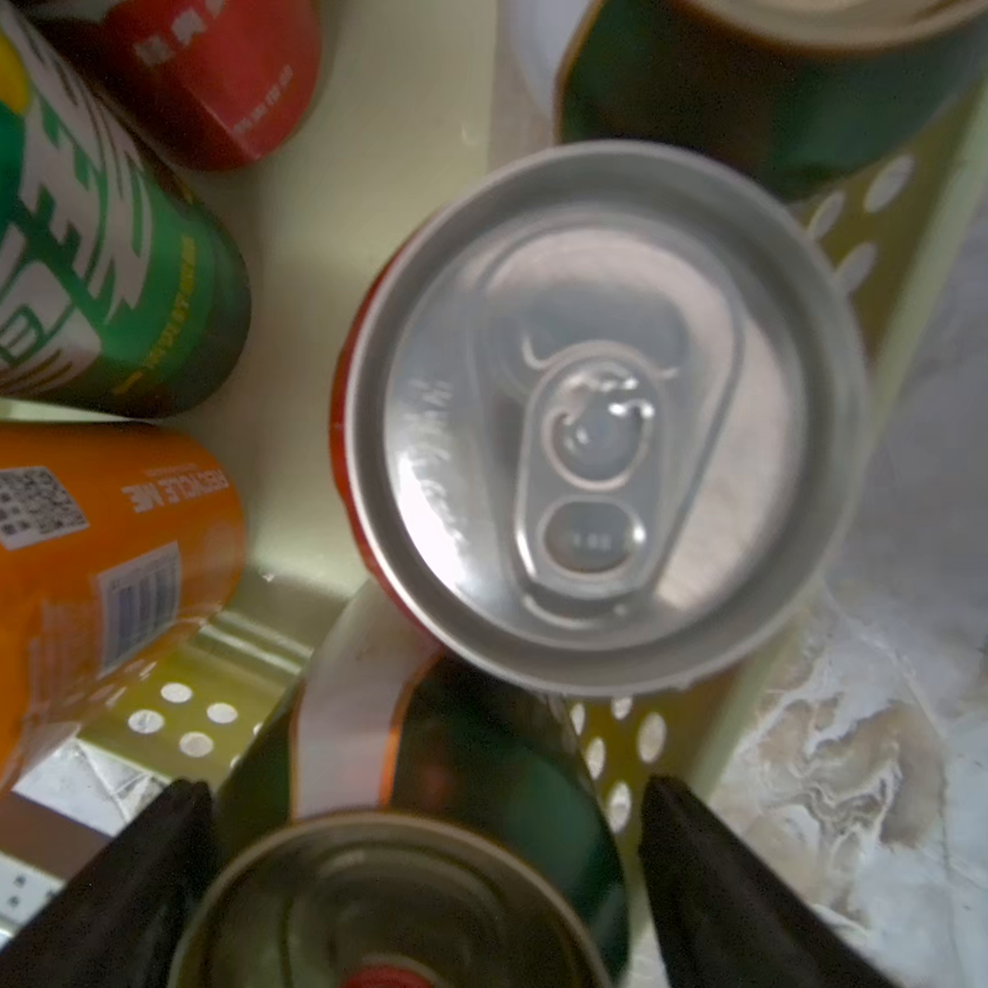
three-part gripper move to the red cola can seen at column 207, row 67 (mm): 52 left, 112 up and 89 forward
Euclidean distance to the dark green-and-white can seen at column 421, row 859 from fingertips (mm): 31
